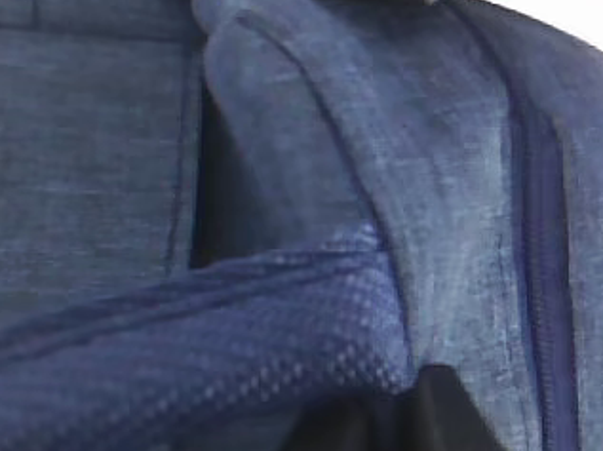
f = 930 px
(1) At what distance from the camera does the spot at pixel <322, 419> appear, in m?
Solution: approx. 0.101 m
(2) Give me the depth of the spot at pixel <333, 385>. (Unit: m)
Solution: approx. 0.102 m
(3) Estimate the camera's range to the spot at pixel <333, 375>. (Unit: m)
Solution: approx. 0.102 m
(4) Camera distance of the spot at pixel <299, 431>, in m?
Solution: approx. 0.100 m
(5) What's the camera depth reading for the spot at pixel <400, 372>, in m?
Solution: approx. 0.105 m
